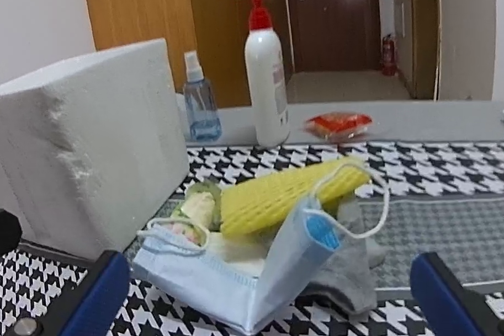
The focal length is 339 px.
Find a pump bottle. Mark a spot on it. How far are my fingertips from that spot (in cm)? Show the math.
Where the fingertips would meet: at (272, 249), depth ≈ 12.9 cm
Pump bottle: at (267, 78), depth ≈ 39.5 cm
Forward = object depth − fingertip depth = 39.5 − 12.9 = 26.6 cm
Right of the fingertips ≈ -0.4 cm
Down from the fingertips ≈ -12.8 cm
Distance = √(forward² + right² + down²) = √(26.6² + (-0.4)² + (-12.8)²) = 29.5 cm
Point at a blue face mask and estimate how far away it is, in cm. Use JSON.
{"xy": [245, 282], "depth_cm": 22.3}
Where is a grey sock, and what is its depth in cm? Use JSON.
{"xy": [347, 278], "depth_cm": 19.5}
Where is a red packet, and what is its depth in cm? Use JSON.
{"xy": [338, 123], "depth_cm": 42.0}
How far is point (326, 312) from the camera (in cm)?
20.1
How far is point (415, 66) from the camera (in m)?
2.610
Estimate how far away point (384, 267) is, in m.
0.228
